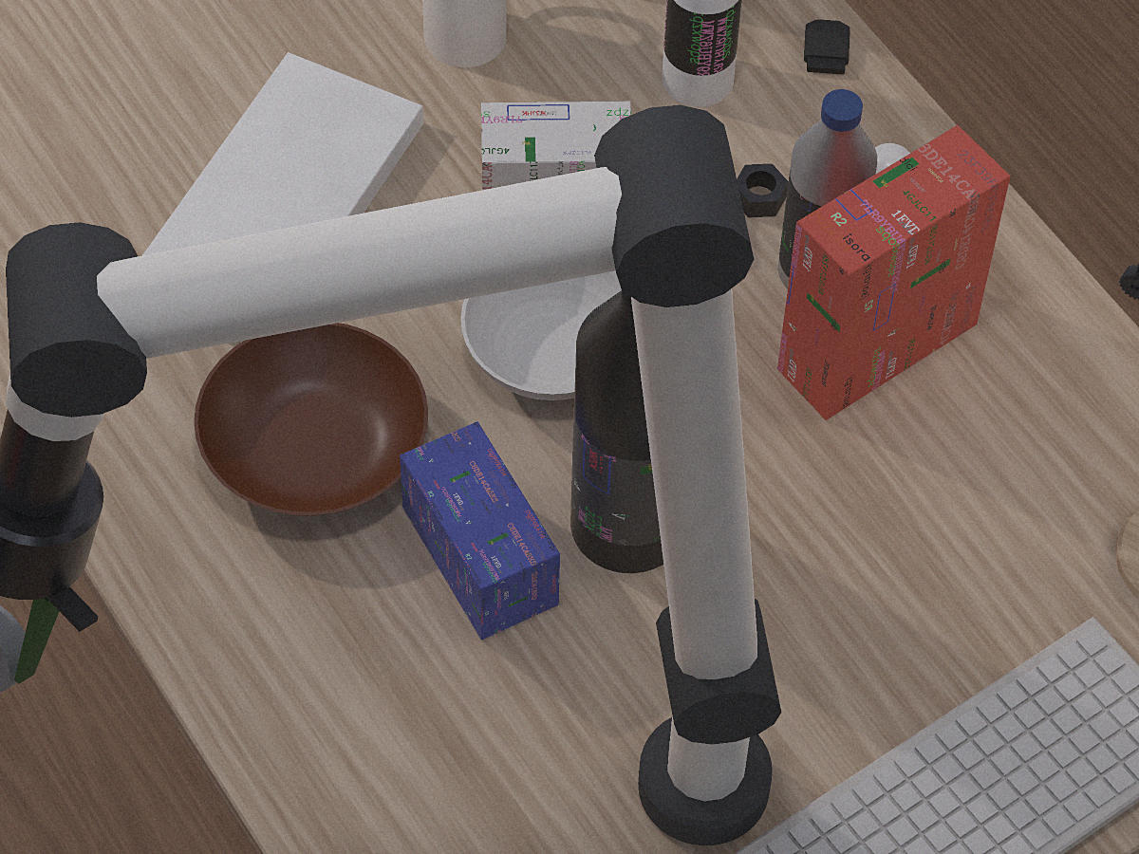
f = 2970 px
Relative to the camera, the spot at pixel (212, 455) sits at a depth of two hundred twenty-two centimetres.
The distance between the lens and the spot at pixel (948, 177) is two hundred eighteen centimetres.
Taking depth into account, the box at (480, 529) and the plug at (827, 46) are fifty-nine centimetres apart.
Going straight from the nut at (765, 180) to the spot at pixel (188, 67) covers forty-nine centimetres.
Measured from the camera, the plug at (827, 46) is two hundred forty-eight centimetres away.
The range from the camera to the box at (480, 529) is two hundred fourteen centimetres.
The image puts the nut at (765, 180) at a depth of two hundred forty centimetres.
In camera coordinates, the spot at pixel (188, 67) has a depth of two hundred forty-seven centimetres.
